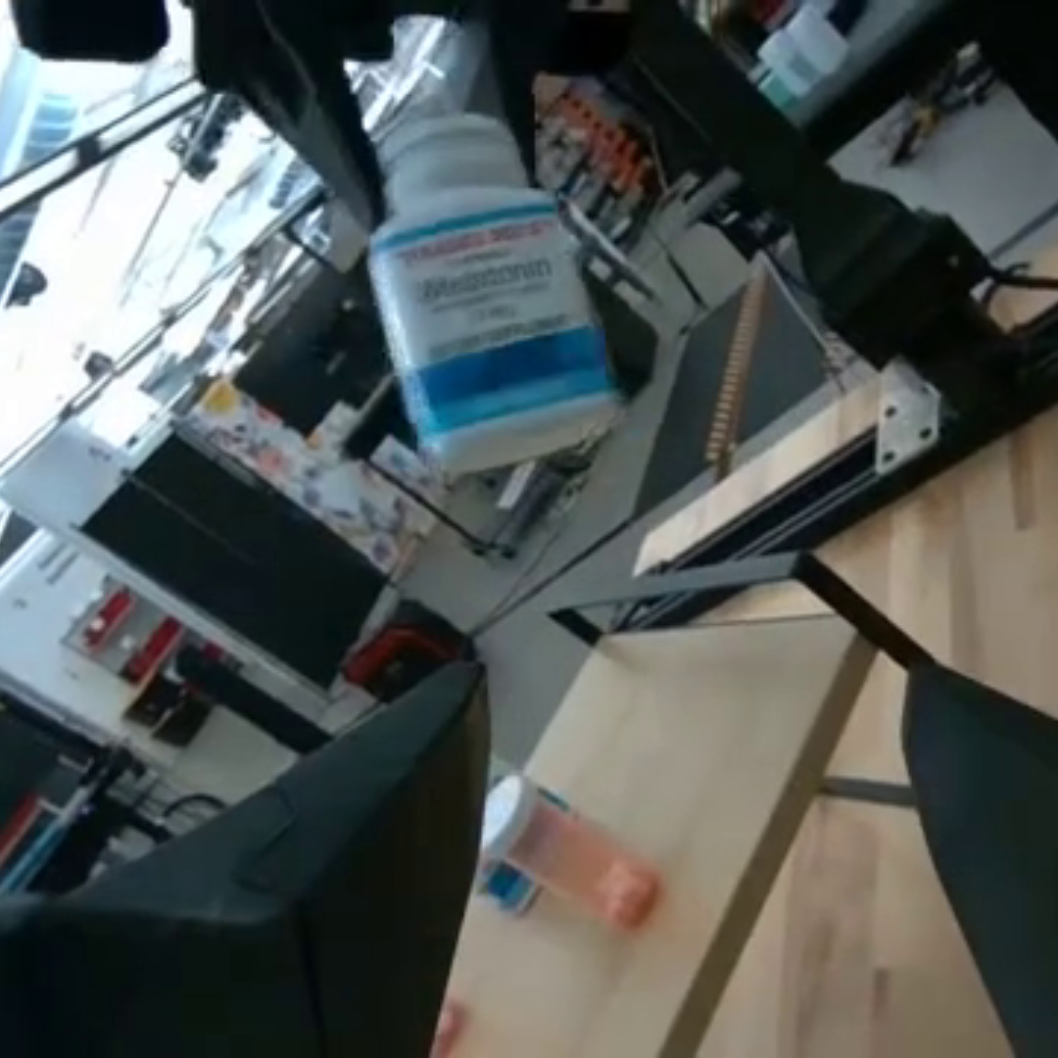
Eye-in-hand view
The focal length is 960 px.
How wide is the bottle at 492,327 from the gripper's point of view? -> 5.3 cm
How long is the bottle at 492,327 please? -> 10.1 cm
